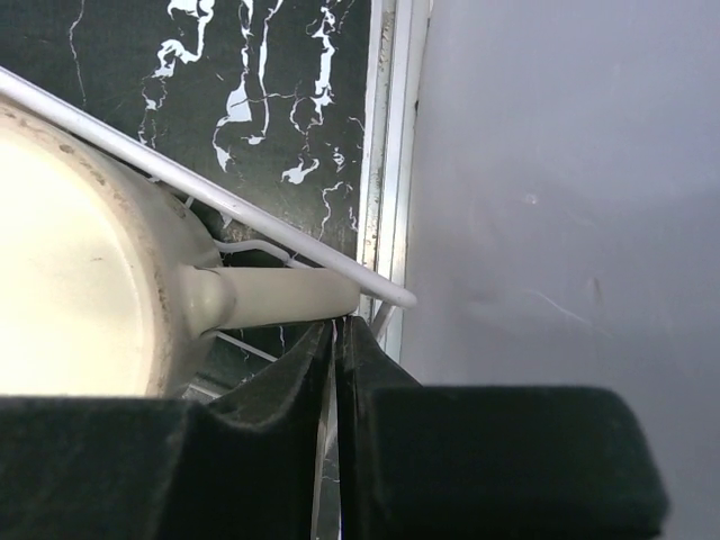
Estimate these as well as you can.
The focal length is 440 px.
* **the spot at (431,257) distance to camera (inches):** 10.1
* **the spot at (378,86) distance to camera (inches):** 10.8
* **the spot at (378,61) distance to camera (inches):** 10.7
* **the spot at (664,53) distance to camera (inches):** 4.8
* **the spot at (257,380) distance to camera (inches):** 3.5
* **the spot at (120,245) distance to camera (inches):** 3.7
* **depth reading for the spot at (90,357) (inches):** 3.7
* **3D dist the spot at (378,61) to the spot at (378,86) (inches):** 0.6
